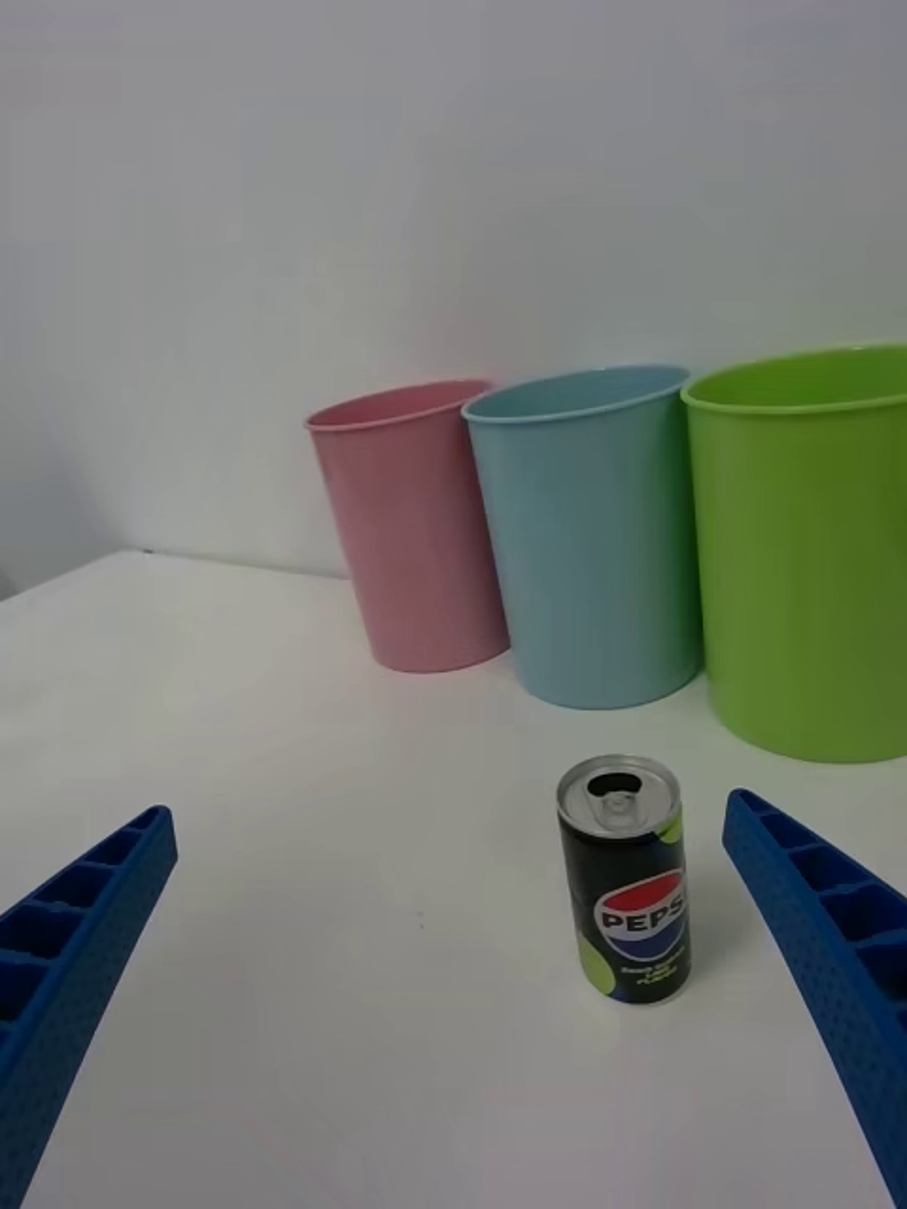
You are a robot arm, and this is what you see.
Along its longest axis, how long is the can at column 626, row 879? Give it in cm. 11.2
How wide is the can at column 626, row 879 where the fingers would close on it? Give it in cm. 5.0
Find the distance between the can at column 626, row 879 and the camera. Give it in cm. 30.1
